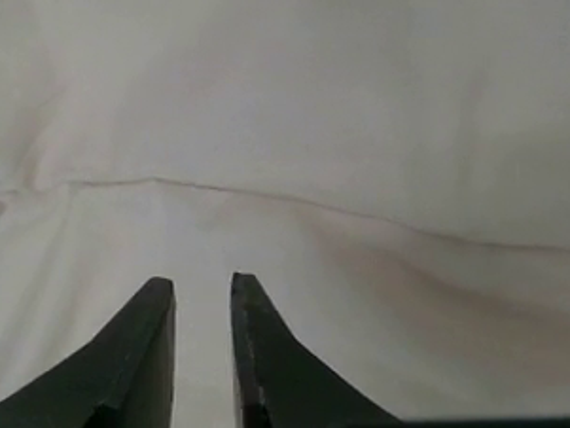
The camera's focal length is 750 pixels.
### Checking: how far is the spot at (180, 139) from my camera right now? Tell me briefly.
Its depth is about 11.7 inches.

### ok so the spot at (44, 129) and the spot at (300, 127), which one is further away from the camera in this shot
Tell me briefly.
That would be the spot at (44, 129).

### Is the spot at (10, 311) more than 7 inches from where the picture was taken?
yep

